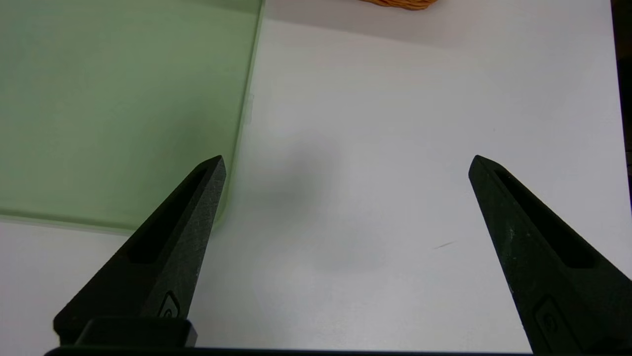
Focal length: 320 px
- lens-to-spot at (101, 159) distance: 27.3cm
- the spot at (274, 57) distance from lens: 31.3cm
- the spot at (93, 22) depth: 29.8cm
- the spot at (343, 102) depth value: 31.2cm
